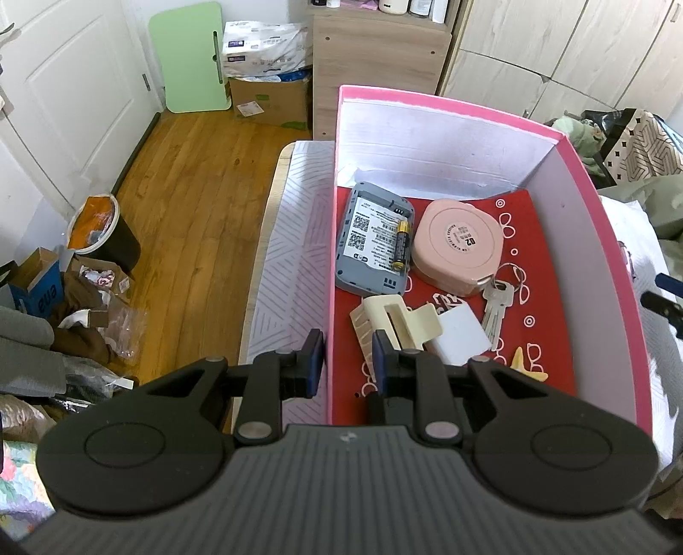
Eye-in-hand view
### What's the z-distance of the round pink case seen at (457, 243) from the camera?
24.6 cm

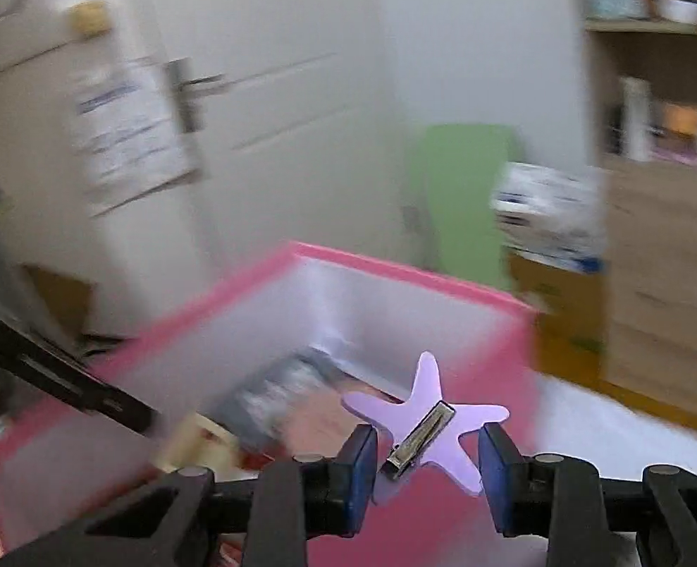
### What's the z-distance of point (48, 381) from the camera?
24.5 cm

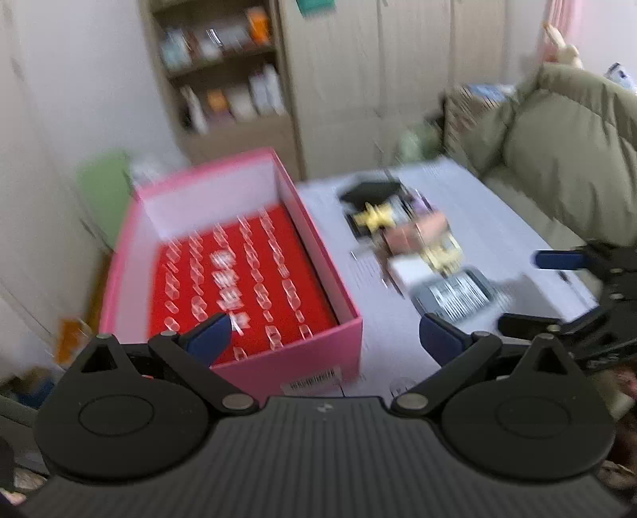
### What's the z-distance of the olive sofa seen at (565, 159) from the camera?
31.4 cm

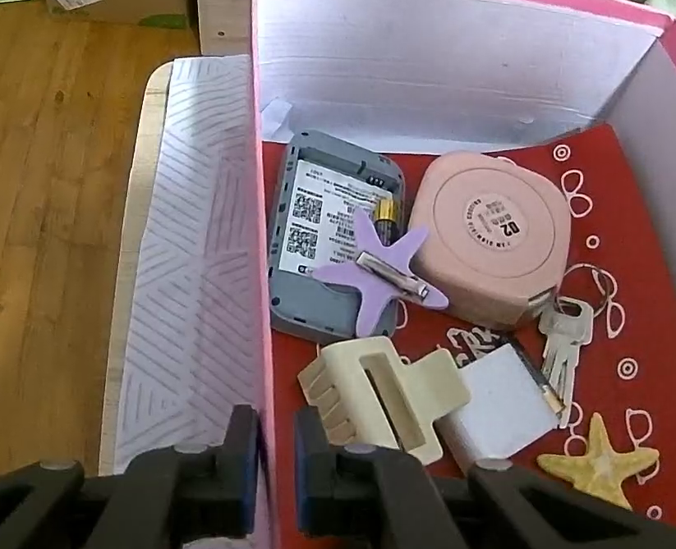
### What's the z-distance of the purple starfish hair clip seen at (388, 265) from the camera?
25.8 cm

